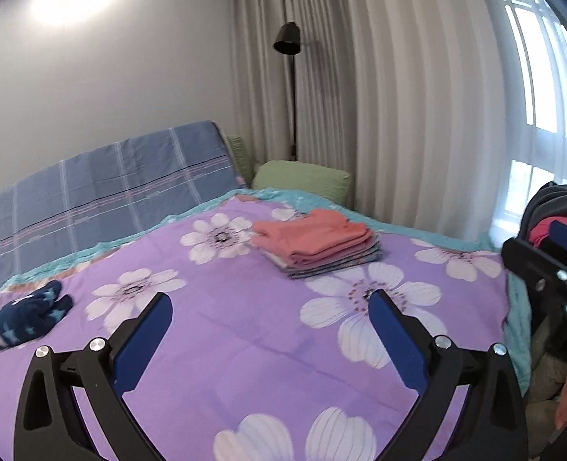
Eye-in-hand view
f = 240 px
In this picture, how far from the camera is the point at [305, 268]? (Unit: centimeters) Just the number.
42.5
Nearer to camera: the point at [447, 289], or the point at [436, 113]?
point at [447, 289]
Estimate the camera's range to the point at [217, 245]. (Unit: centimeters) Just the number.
66.6
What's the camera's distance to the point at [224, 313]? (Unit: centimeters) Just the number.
35.6
